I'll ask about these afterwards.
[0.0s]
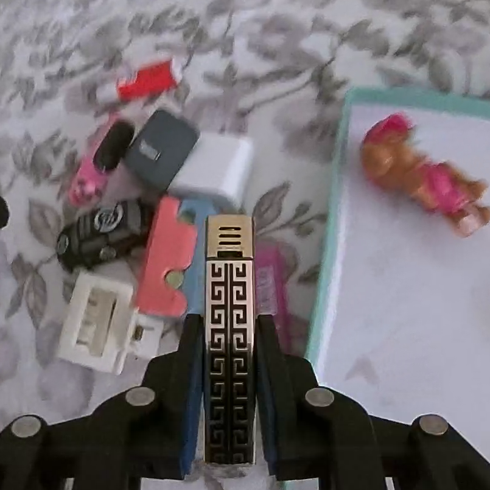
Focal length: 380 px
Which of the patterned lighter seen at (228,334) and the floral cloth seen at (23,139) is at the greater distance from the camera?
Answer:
the floral cloth
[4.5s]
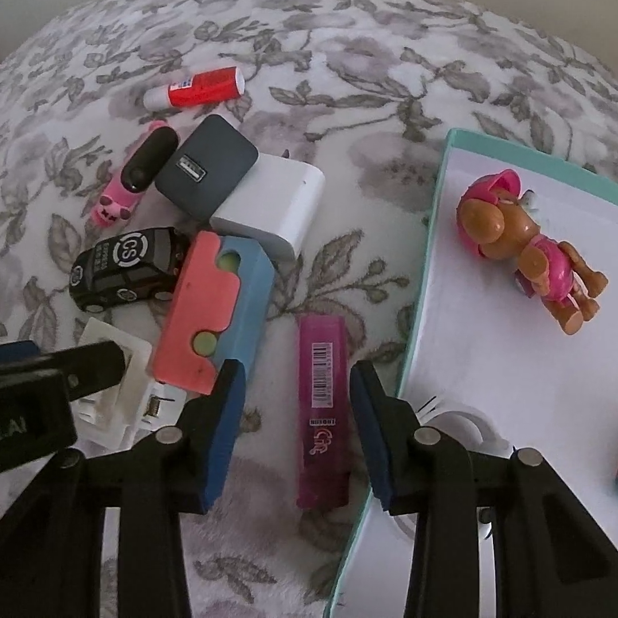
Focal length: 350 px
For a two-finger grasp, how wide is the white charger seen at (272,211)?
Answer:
3.7 cm
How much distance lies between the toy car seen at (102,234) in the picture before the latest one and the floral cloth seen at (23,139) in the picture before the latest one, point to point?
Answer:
18.3 cm
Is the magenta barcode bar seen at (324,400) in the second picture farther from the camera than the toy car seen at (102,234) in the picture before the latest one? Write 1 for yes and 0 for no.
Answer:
0
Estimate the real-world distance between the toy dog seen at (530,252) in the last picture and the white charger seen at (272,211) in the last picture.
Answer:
10.5 cm
